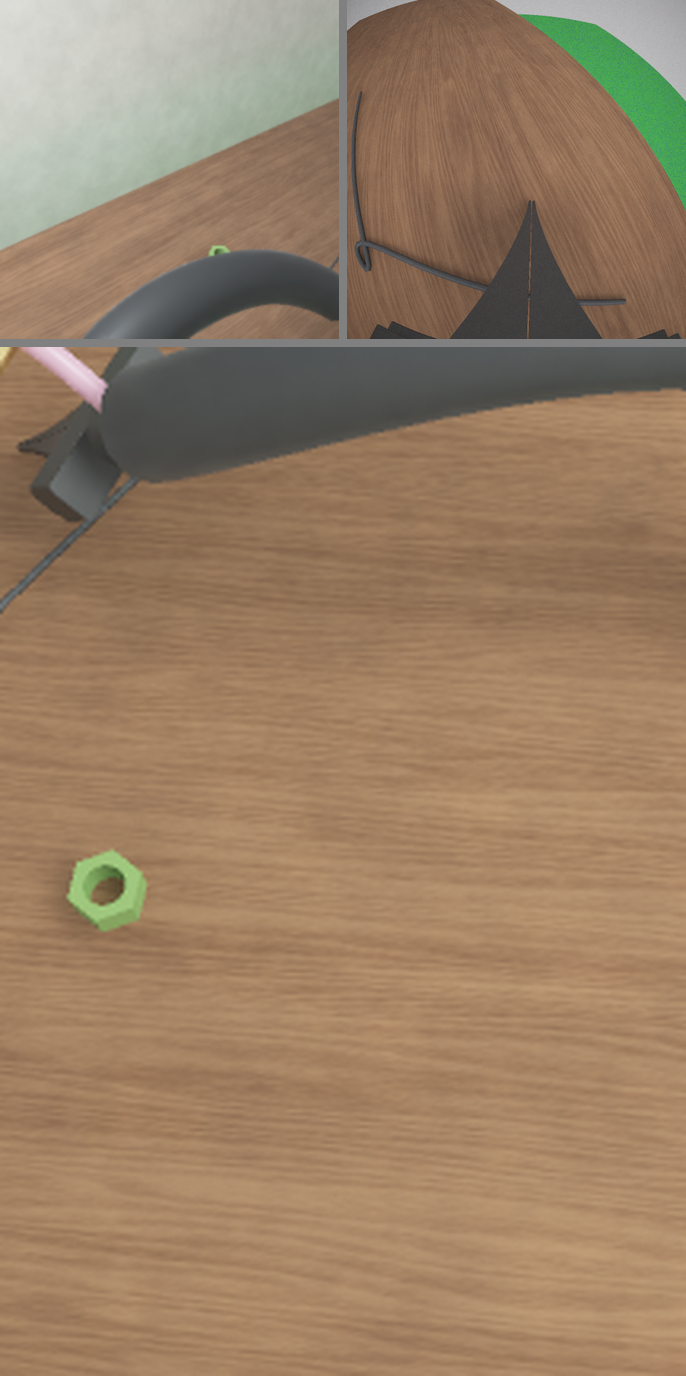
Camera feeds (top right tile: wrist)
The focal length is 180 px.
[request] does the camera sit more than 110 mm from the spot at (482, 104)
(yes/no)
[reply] Yes.
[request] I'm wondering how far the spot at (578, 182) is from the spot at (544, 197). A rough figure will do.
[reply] 40 mm.
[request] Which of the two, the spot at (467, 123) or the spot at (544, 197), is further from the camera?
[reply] The spot at (467, 123).
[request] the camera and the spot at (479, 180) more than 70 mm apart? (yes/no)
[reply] Yes.
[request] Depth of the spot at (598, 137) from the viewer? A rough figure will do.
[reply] 205 mm.
